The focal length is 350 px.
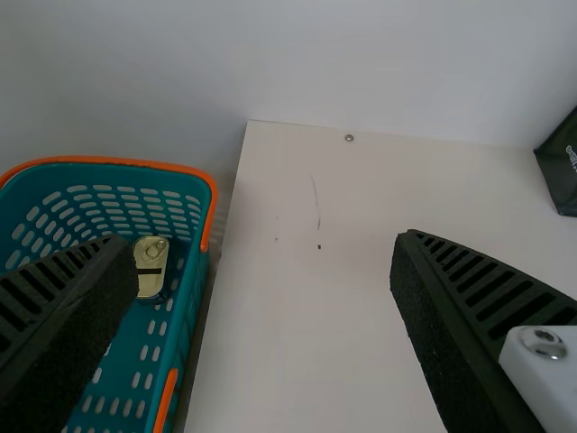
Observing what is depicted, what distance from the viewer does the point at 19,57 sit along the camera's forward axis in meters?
0.509

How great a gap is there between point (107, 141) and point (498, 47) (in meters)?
0.657

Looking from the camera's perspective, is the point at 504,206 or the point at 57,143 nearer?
the point at 504,206

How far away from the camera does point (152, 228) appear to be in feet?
1.887

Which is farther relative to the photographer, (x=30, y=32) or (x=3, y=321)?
(x=30, y=32)

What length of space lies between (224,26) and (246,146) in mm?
173

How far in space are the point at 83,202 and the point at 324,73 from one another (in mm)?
403

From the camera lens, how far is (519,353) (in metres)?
0.061

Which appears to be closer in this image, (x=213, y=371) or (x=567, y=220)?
(x=213, y=371)

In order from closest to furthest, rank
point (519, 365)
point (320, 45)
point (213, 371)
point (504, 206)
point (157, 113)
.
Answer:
point (519, 365), point (213, 371), point (320, 45), point (504, 206), point (157, 113)

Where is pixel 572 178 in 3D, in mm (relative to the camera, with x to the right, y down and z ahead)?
(414, -48, 508)

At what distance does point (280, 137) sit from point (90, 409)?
0.474 m

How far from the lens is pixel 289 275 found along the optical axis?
448 millimetres

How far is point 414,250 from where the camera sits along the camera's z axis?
0.102m

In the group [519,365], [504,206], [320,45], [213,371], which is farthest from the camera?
[504,206]

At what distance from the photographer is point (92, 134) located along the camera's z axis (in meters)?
0.652

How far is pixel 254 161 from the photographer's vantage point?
1.788 ft

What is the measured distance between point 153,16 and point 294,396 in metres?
0.499

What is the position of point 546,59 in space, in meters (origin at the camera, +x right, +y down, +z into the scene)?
(0.344, -0.202, 0.464)

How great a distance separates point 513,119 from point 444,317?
592mm

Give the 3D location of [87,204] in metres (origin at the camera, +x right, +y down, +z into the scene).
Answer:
(-0.302, -0.010, 0.525)

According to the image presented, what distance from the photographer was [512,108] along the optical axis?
53.1 centimetres

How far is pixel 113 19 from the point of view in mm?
469
